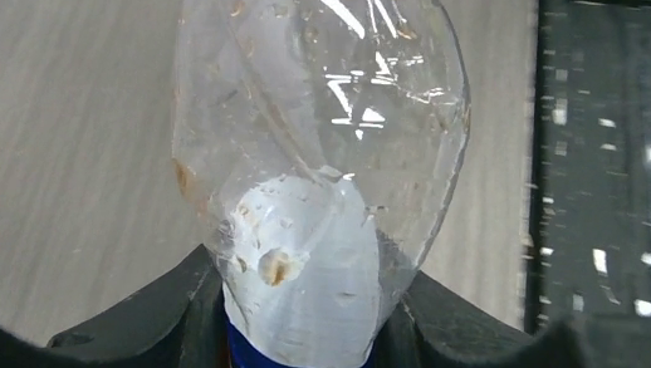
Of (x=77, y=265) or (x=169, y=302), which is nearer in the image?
(x=169, y=302)

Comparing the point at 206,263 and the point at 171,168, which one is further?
the point at 171,168

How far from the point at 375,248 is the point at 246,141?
27 millimetres

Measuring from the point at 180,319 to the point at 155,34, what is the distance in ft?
1.043

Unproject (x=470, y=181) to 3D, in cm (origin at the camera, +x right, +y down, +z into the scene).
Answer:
(8.6, -0.2, 32.5)

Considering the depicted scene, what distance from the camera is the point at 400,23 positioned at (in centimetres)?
9.0

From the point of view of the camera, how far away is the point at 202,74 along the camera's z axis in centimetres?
9.2

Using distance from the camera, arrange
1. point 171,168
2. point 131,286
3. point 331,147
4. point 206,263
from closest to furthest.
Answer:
point 331,147
point 206,263
point 131,286
point 171,168

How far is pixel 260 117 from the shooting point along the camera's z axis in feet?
0.283

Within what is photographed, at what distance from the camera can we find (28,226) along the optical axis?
312 millimetres

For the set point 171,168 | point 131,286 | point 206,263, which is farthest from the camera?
point 171,168

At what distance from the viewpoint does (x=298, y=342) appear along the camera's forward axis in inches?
3.56

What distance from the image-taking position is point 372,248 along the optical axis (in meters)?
0.088

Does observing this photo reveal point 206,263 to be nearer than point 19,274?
Yes

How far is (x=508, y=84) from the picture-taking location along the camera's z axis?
0.349m

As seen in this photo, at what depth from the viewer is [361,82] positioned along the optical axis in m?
0.086

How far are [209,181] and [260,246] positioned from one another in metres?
0.016

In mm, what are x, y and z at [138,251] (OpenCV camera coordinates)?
(-107, 39, 308)

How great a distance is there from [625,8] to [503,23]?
0.084 m

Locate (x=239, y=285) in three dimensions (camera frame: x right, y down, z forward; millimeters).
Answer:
(-15, 17, 92)

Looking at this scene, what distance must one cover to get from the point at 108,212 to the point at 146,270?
0.142 feet

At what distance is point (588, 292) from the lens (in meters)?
0.301

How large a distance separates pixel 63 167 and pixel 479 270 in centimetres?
25.3
